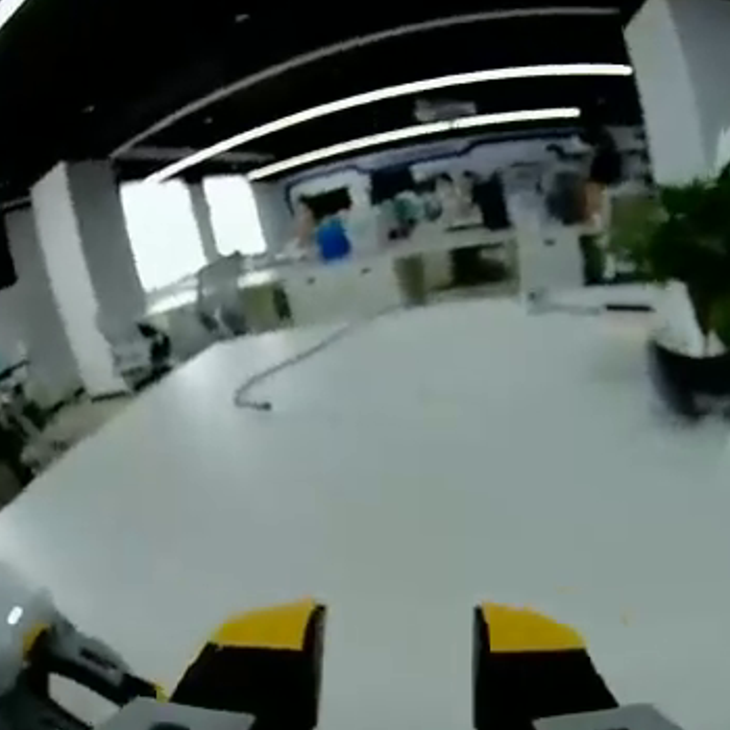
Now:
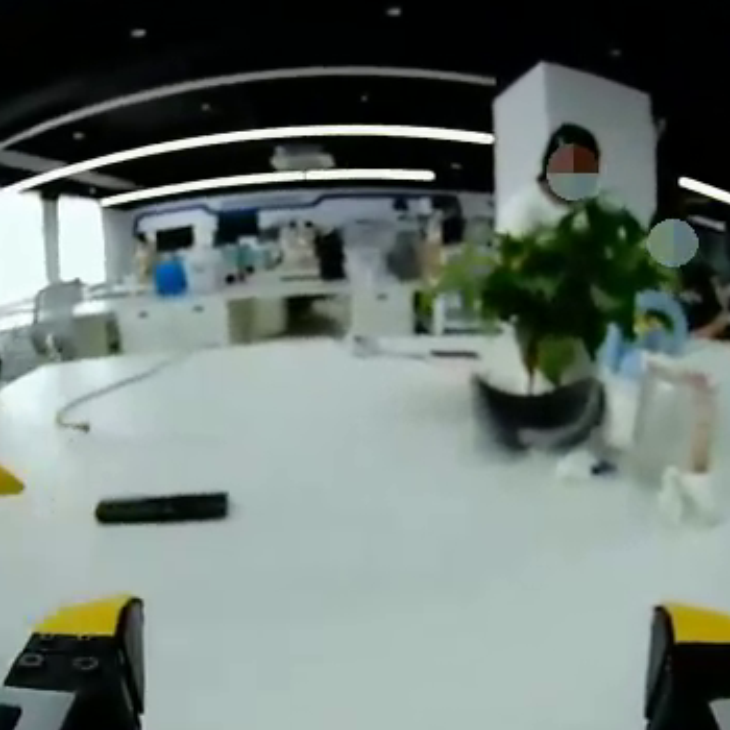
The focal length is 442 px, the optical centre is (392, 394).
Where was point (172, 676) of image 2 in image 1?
[350, 654]
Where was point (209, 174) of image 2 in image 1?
[352, 135]
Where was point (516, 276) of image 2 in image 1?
[683, 234]
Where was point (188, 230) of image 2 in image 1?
[343, 191]
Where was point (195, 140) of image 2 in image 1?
[329, 106]
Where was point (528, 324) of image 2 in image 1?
[699, 285]
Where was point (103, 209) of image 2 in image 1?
[251, 183]
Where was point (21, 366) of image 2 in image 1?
[191, 343]
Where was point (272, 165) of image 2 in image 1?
[415, 119]
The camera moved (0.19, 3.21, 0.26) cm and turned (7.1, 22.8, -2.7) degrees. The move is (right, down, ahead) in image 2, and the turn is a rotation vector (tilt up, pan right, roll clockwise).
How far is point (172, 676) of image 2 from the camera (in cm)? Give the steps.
Match in image 1: (350, 654)
Lens distortion: too large to triangulate
Depth by eye ≈ 21.5 cm
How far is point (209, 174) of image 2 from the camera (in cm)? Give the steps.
Match in image 1: (352, 135)
Lens distortion: too large to triangulate
Depth by eye ≈ 443.2 cm
